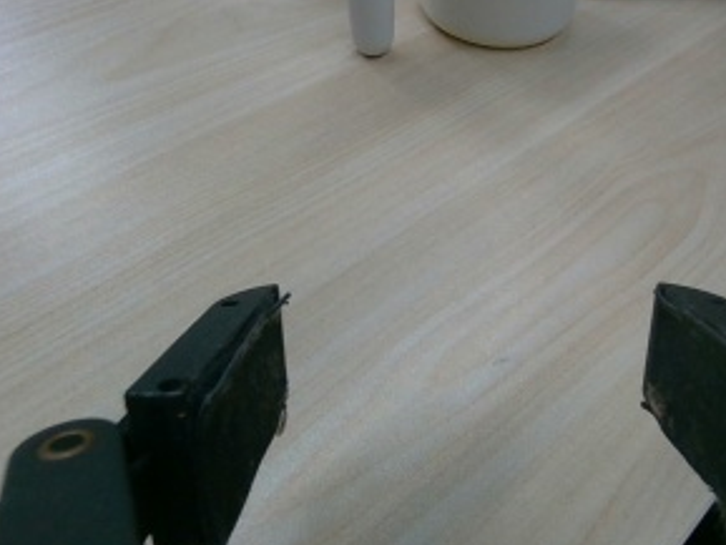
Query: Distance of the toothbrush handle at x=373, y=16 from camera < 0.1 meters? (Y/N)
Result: N
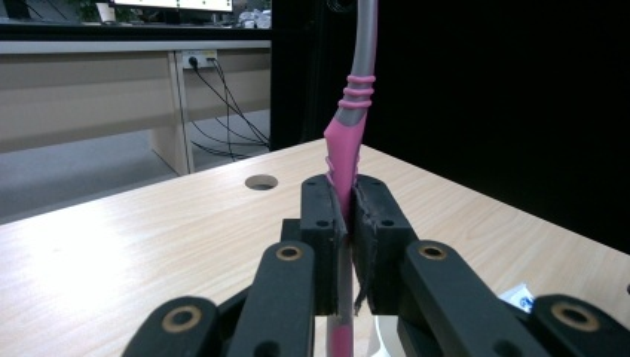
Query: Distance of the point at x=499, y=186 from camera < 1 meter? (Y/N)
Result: Y
